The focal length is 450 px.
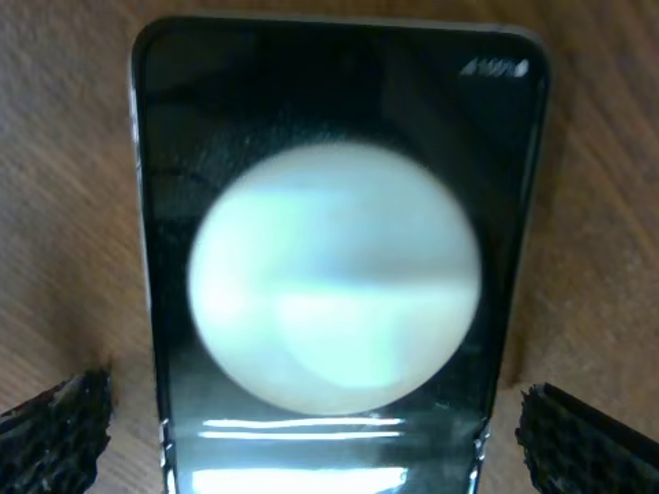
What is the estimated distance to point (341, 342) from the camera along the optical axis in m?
0.090

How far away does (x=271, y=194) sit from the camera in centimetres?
8.1

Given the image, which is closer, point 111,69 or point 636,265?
point 111,69

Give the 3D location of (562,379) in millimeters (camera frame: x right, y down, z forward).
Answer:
(56, 32, 108)

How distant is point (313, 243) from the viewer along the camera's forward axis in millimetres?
83

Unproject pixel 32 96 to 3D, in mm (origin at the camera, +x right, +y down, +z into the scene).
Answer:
(-55, -28, 80)

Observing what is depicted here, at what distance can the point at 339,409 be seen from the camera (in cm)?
9.5

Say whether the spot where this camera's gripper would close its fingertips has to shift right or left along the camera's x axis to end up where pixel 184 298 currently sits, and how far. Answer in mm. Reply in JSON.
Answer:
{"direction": "left", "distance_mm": 26}

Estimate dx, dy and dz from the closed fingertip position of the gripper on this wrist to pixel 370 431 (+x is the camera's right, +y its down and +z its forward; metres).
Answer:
(0.011, 0.006, 0.002)

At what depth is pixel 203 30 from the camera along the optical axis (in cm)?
7.4

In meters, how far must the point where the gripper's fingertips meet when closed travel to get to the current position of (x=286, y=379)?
0.010

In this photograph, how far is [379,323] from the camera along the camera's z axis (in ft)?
0.293

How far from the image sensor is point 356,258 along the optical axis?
0.085 metres

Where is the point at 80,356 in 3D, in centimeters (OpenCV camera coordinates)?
(-5.4, 2.4, 9.5)

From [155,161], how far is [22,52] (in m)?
0.031

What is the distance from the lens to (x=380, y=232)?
8.4 centimetres

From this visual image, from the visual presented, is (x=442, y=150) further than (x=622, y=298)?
No

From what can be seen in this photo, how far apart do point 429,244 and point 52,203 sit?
0.241 ft

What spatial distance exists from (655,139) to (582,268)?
0.030 m

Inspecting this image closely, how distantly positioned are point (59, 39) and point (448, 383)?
10.0 cm

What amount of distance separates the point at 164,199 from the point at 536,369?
0.092 m

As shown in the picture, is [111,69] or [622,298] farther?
[622,298]

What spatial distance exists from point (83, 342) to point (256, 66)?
0.222ft

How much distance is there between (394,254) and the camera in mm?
85
